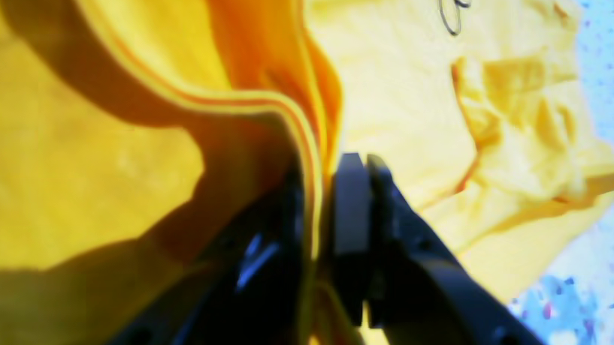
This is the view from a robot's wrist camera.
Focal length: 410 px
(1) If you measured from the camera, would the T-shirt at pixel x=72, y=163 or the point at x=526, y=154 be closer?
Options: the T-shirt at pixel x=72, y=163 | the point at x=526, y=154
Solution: the T-shirt at pixel x=72, y=163
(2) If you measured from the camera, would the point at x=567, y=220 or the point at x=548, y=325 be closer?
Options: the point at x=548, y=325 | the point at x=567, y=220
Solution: the point at x=548, y=325
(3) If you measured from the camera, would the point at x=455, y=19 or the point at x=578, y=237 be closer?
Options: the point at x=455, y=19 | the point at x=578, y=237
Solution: the point at x=455, y=19
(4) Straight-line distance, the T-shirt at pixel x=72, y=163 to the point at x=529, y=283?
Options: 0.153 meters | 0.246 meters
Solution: 0.246 meters
